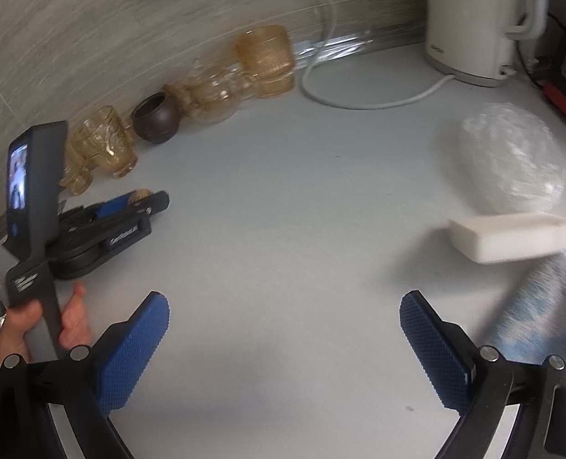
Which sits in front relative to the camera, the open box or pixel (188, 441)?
No open box in view

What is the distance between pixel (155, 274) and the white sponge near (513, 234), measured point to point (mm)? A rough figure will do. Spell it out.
Two hundred ninety-six millimetres

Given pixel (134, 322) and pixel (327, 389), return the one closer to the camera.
Pixel (134, 322)

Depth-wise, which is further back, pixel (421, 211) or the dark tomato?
Dark tomato not visible

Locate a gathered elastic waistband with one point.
No gathered elastic waistband visible

